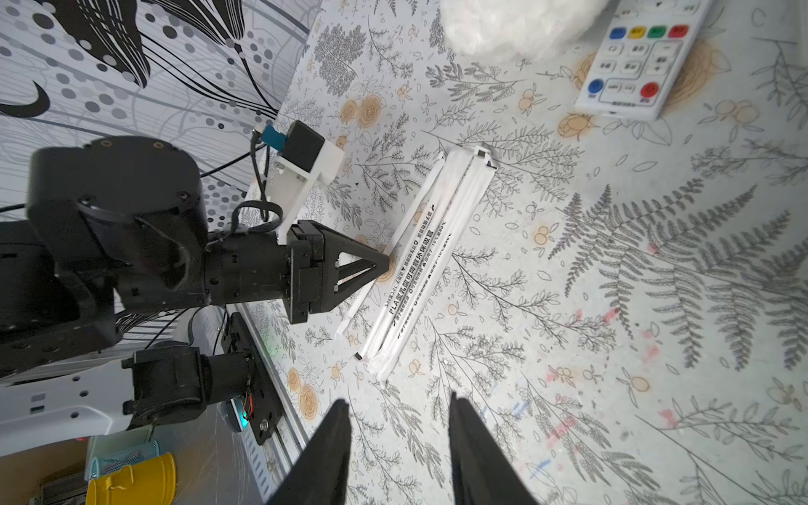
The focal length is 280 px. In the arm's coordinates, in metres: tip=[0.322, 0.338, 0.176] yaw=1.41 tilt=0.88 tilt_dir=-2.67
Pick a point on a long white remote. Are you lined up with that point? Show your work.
Long white remote: pixel (652, 32)
Where the gripper would land if lowered vertically: (519, 359)
Gap right in the picture ≈ 0.101 m
Gap up in the picture ≈ 0.193 m
Picture right, in the arm's axes = (cos(yaw), sin(yaw)) = (cos(1.41), sin(1.41)) = (0.160, 0.987)
Picture up, in the arm's axes = (-sin(yaw), cos(yaw)) = (-0.987, 0.160)
Move = gap right · picture right + gap up · picture up = 0.101 · (0.160, 0.987) + 0.193 · (-0.987, 0.160) = (-0.174, 0.131) m
New position = tip + move = (0.322, 0.338) + (-0.174, 0.131) = (0.148, 0.469) m
Length of the move = √((-0.174)² + 0.131²) = 0.218 m
Lined up (within 0.02 m)? 0.218 ≥ 0.02, so no
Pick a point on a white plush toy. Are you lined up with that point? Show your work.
White plush toy: pixel (501, 30)
Where the gripper would land if lowered vertically: (519, 359)
Gap right in the picture ≈ 0.021 m, after correcting for the viewing angle (in raw pixels, the point is left of the landing spot)
Gap up in the picture ≈ 0.208 m
Picture right, in the arm's axes = (cos(yaw), sin(yaw)) = (cos(1.41), sin(1.41)) = (0.160, 0.987)
Picture up, in the arm's axes = (-sin(yaw), cos(yaw)) = (-0.987, 0.160)
Move = gap right · picture right + gap up · picture up = 0.021 · (0.160, 0.987) + 0.208 · (-0.987, 0.160) = (-0.202, 0.054) m
New position = tip + move = (0.322, 0.338) + (-0.202, 0.054) = (0.120, 0.392) m
Length of the move = √((-0.202)² + 0.054²) = 0.209 m
Lined up (within 0.02 m)? 0.209 ≥ 0.02, so no
